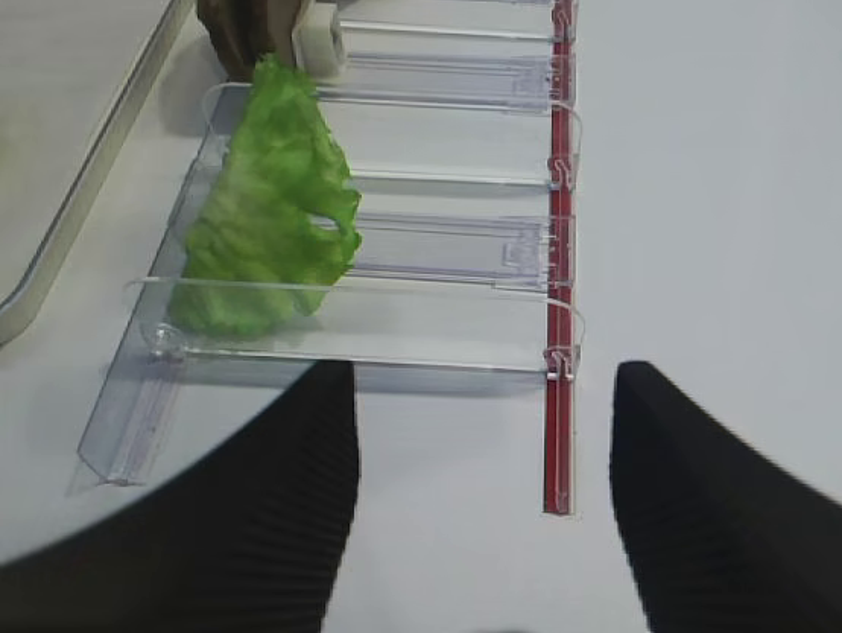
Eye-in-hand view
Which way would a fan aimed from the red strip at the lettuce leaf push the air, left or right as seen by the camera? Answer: Left.
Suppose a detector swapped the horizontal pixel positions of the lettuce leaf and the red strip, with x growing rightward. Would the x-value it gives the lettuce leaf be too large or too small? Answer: Too large.
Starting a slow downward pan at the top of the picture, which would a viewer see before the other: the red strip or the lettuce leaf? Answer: The lettuce leaf.
